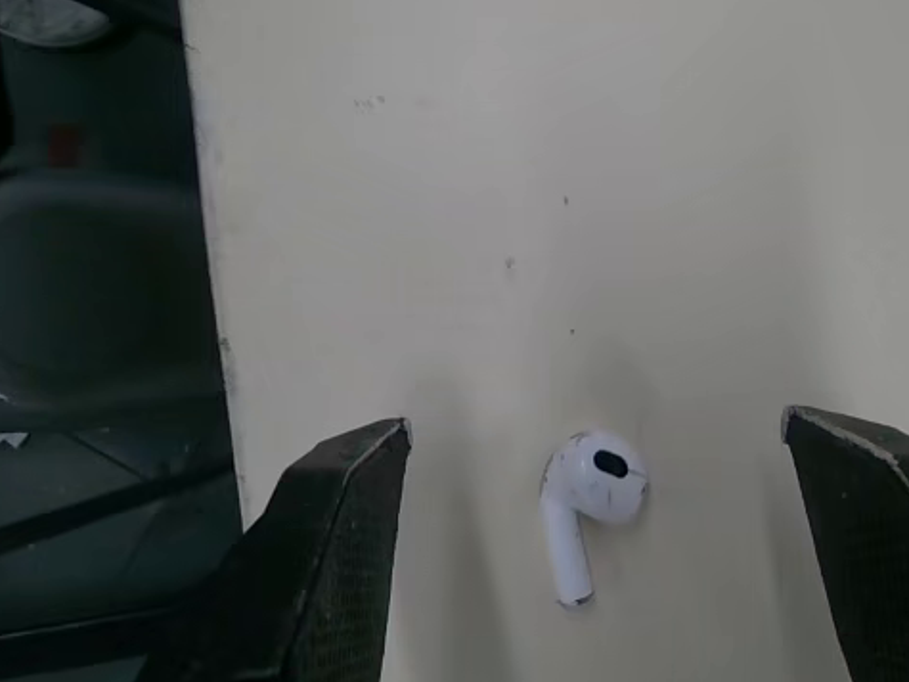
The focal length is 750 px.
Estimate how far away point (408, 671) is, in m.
0.131
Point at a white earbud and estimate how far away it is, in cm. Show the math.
Position in the image: (596, 476)
Opposite edges: (551, 564), (619, 437)
Apparent size = sqrt((619 - 551)**2 + (564 - 437)**2) = 144 px
Real size ~ 2.5 cm
Depth = focal length * real size / apparent size = 750 * 2.5 / 144 = 13.0 cm
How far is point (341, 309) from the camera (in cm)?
13.1
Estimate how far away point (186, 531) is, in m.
0.846
